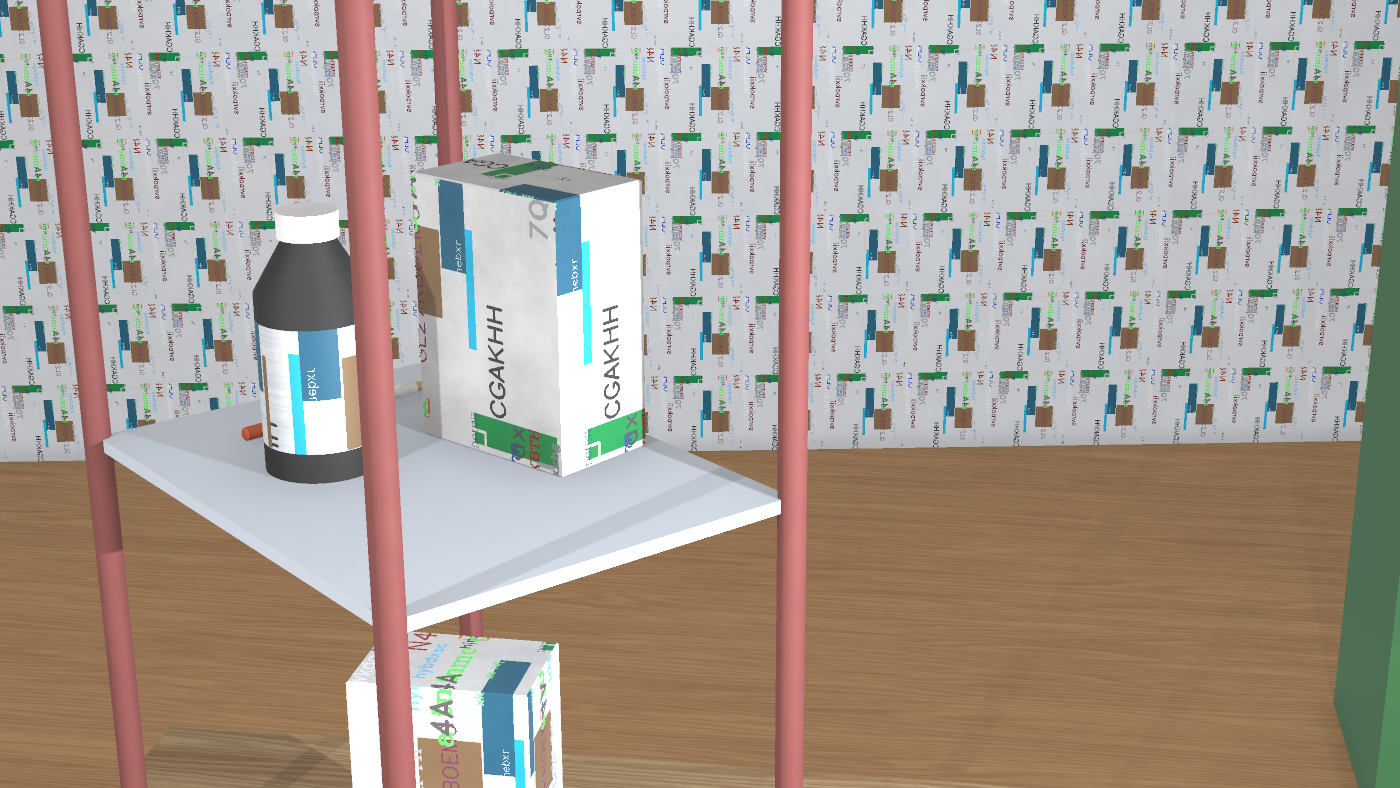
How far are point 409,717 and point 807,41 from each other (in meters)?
0.34

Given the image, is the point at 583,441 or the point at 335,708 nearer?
the point at 583,441

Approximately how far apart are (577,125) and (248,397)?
0.82 metres

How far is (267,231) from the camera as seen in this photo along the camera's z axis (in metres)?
3.78

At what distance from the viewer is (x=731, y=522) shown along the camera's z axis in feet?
3.12

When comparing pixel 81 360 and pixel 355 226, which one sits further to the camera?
pixel 81 360

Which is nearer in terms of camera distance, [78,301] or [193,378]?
[78,301]

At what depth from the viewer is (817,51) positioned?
370.5 centimetres

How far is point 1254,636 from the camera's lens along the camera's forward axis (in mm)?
3153

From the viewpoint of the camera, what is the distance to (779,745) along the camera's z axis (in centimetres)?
101.0

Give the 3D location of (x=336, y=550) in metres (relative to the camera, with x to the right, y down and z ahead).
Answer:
(-0.162, 0.070, 0.913)

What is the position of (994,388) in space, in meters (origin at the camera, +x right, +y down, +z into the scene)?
(0.564, -0.011, 3.923)

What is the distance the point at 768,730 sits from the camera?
287.2cm

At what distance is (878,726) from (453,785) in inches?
74.46

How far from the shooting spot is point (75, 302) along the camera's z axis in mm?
1027

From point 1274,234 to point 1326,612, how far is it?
0.89 meters

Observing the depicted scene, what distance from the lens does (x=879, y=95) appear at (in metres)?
3.73

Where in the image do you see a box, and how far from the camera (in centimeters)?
[531, 310], 98.2 centimeters
